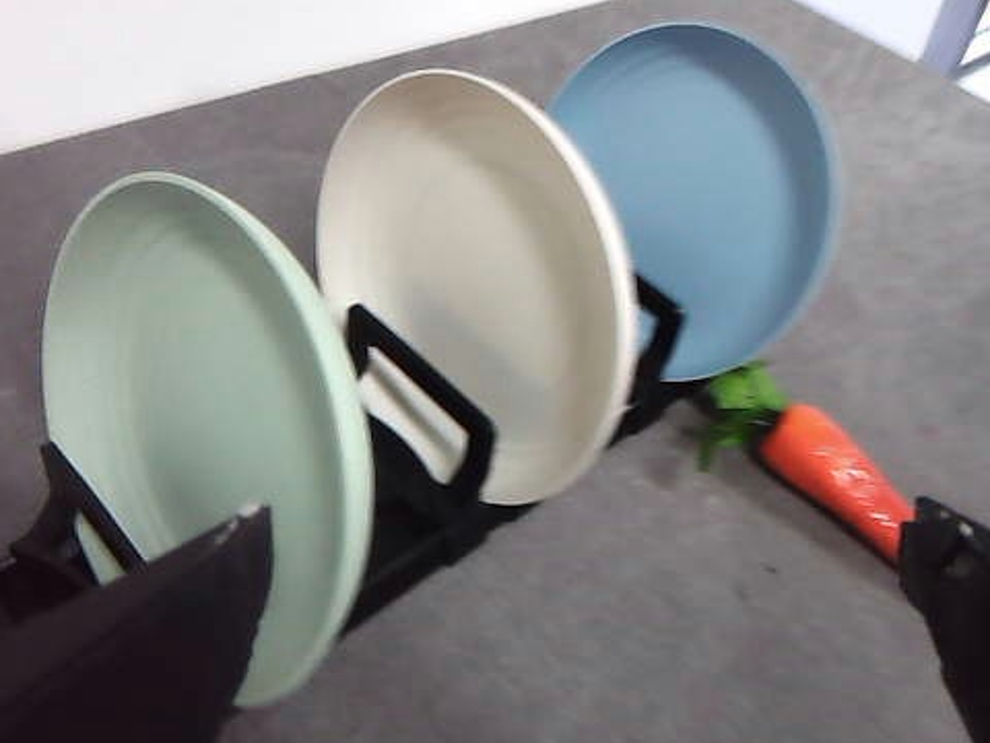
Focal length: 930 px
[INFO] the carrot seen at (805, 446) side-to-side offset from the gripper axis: 115 mm right.
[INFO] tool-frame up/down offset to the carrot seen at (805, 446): 159 mm down.
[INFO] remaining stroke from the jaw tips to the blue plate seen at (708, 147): 429 mm.
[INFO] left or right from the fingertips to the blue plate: Right.
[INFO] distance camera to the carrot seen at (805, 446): 509 mm.
